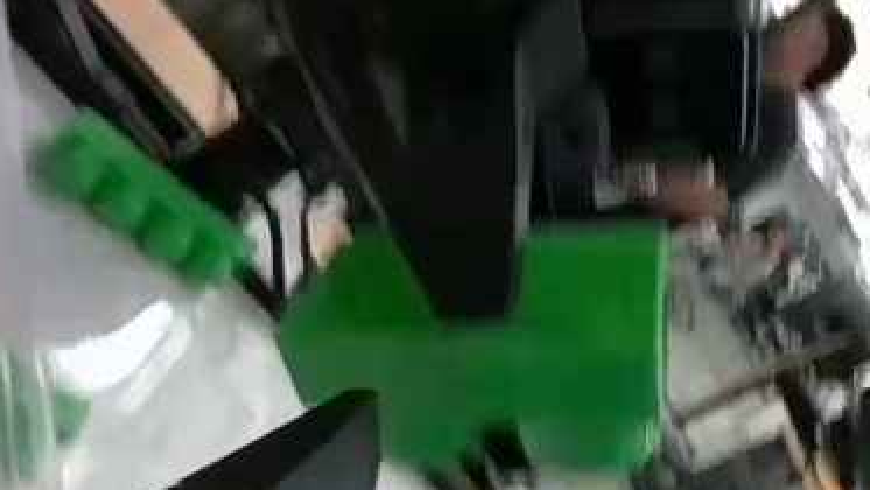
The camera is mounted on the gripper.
Which side of the small green studded plastic brick at x=99, y=171 needs a block so the green block at x=553, y=374 can't slide sideways into it, right or left, from the camera's view?
(A) right
(B) left
(A) right

Suppose wrapping paper unrolled sideways across the frame reached the green block at x=553, y=374 first and the small green studded plastic brick at x=99, y=171 second. Which edge, right or left, did it start at?
(A) left
(B) right
(B) right

Plotting raw top-origin pixel (x, y) centers on a standard y-up chart, which point sits nearer the chart's top, the small green studded plastic brick at x=99, y=171 or the green block at x=553, y=374?
(A) the small green studded plastic brick
(B) the green block
(B) the green block

